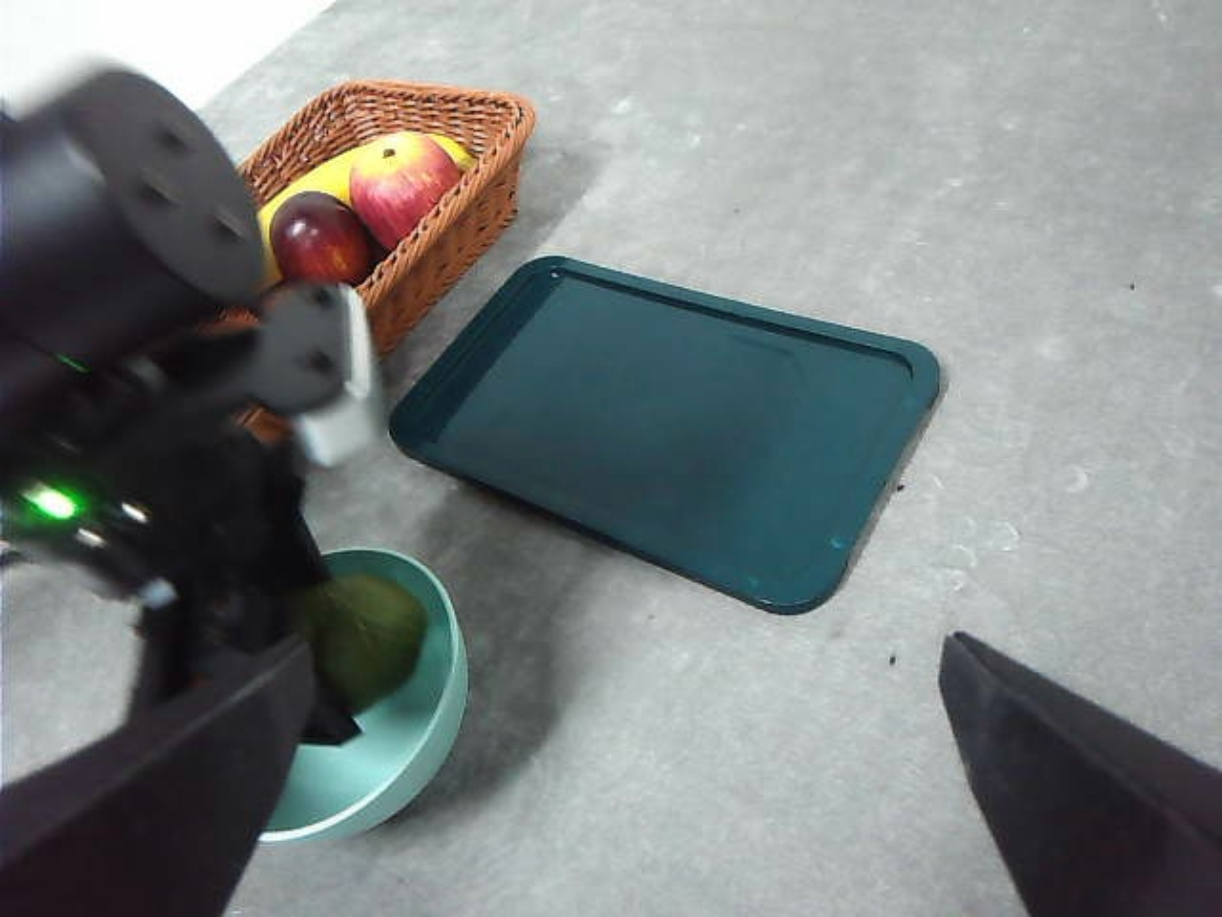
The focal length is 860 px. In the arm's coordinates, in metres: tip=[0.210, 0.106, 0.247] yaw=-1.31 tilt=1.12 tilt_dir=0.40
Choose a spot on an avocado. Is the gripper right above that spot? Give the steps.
Avocado: pixel (358, 637)
Spot straight below the gripper: below the picture
Error right in the picture ~ -0.147 m
Error up in the picture ~ 0.109 m
Picture right, in the arm's axes = (cos(yaw), sin(yaw)) = (cos(-1.31), sin(-1.31)) = (0.258, -0.966)
Picture up, in the arm's axes = (-sin(yaw), cos(yaw)) = (0.966, 0.258)
Move = error right * picture right + error up * picture up = -0.147 * (0.258, -0.966) + 0.109 * (0.966, 0.258) = (0.067, 0.170) m
Target = tip + move = (0.210, 0.106) + (0.067, 0.170) = (0.277, 0.276) m
Distance to move = sqrt(0.067**2 + 0.170**2) = 0.183 m
Lined up (within 0.02 m)? 0.183 >= 0.02, so no
